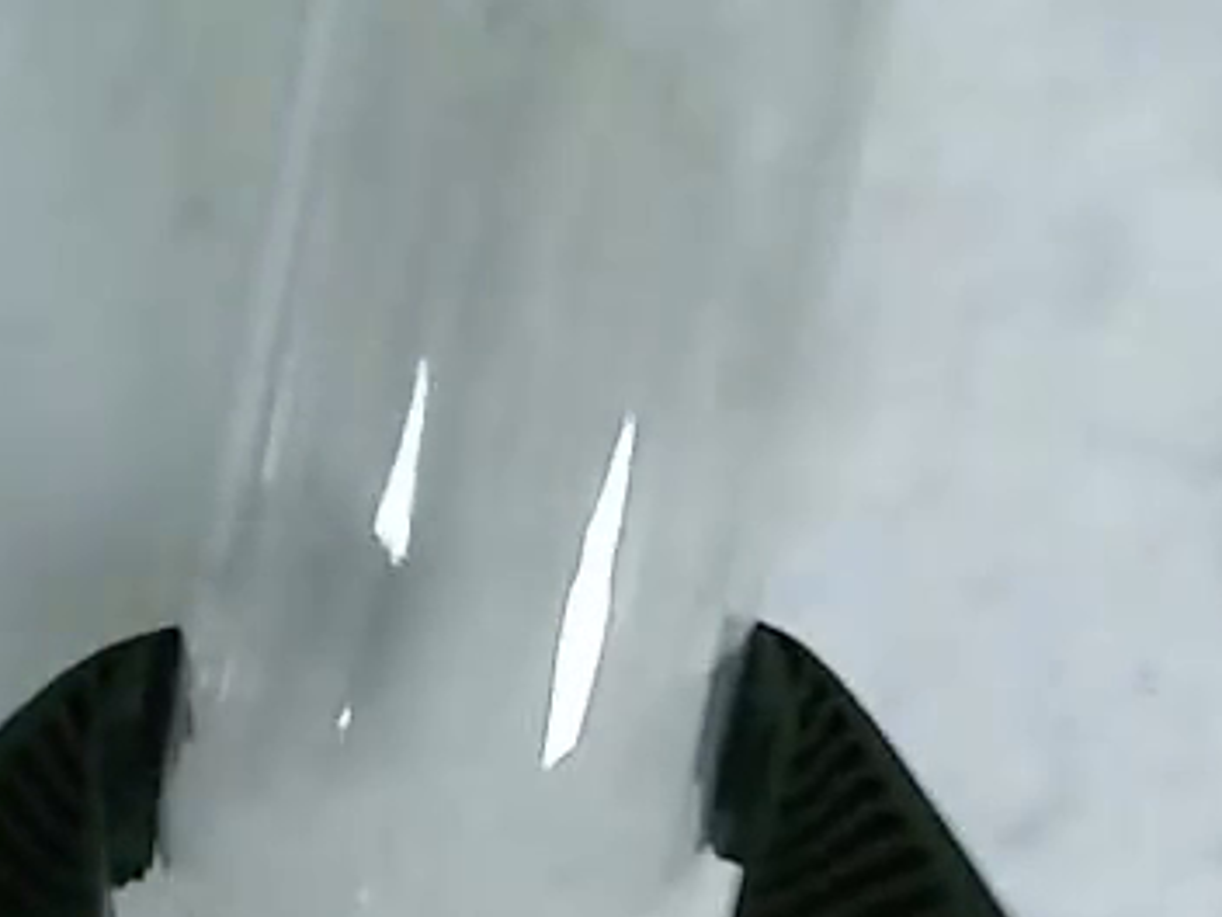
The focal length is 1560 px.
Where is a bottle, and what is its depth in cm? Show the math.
Location: (571, 130)
Opposite edges: (240, 402), (752, 499)
Span in pixels = sqrt((752 - 240)^2 + (499 - 402)^2) = 521 px
True span: about 5.1 cm
Depth = focal length * true span / span in pixels = 1560 * 5.1 / 521 = 15.3 cm
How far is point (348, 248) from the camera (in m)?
0.150
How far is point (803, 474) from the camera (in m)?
0.153
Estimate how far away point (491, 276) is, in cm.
14.8
